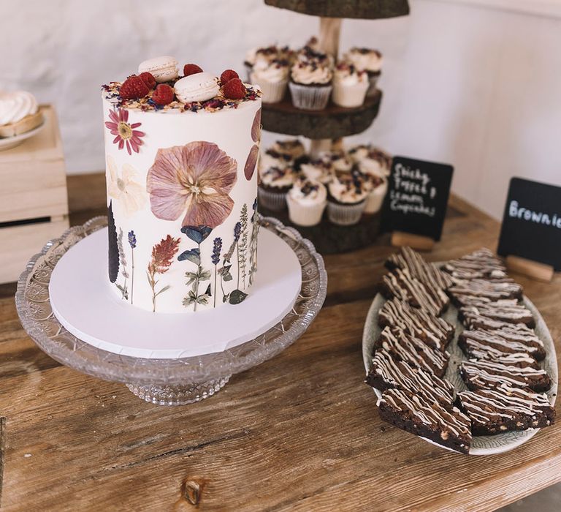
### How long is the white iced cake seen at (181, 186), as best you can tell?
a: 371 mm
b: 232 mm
b: 232 mm

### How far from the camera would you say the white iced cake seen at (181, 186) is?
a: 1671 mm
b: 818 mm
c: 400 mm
b: 818 mm

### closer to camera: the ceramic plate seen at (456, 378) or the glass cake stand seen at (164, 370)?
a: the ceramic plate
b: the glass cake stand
b: the glass cake stand

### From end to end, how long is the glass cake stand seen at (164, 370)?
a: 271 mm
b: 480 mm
a: 271 mm

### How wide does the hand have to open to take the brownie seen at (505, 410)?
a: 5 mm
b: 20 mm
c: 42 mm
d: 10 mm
c: 42 mm

